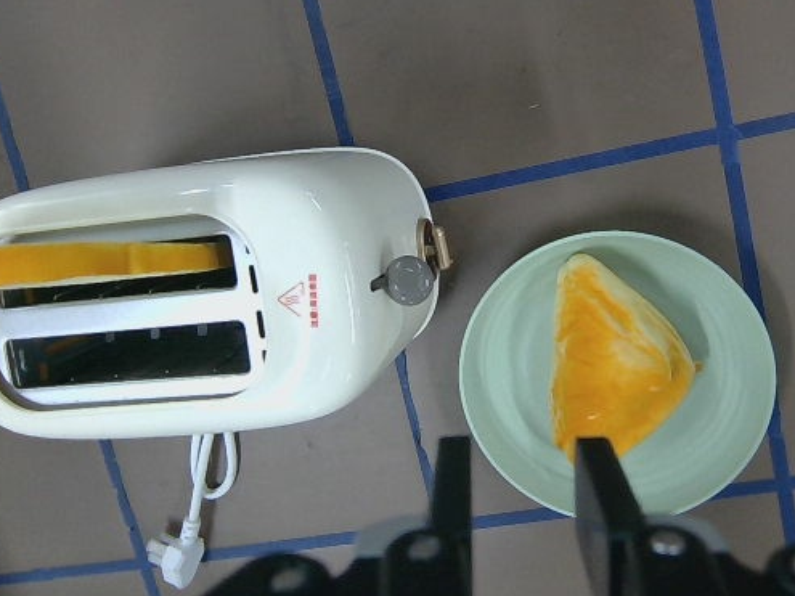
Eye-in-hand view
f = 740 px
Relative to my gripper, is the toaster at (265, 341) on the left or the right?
Left.
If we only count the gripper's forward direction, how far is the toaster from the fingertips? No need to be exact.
19 cm.
